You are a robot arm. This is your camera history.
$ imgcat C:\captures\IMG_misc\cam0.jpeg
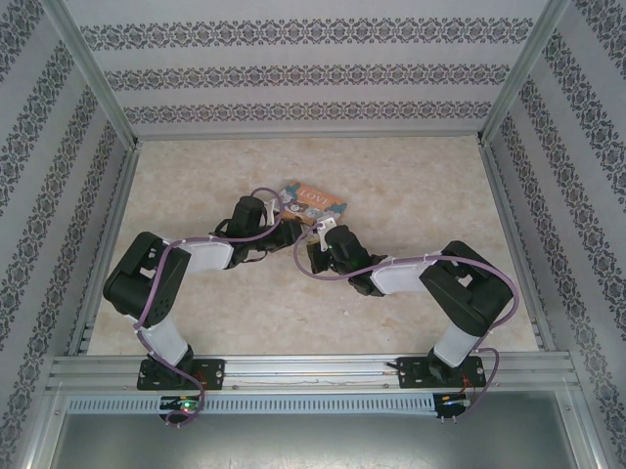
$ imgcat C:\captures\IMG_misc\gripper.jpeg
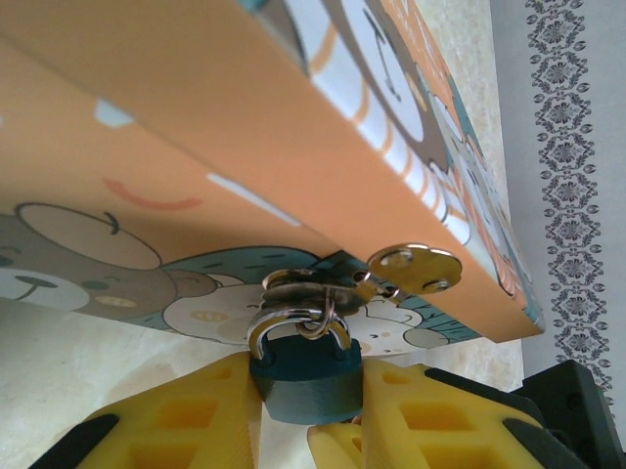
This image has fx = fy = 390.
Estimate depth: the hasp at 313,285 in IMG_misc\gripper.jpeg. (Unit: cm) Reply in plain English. The depth is 7.7 cm.
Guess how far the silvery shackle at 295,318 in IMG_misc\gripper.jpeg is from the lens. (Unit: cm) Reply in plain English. Its depth is about 7.7 cm.
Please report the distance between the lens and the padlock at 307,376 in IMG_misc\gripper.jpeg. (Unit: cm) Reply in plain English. I'd say 7.9 cm.
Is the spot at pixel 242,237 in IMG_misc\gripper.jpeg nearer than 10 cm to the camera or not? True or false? true
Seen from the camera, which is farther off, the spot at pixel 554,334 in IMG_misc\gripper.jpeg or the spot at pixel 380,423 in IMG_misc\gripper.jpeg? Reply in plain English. That would be the spot at pixel 554,334 in IMG_misc\gripper.jpeg.
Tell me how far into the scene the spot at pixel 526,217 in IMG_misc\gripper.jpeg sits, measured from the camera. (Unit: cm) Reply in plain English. The spot at pixel 526,217 in IMG_misc\gripper.jpeg sits about 61.8 cm away.
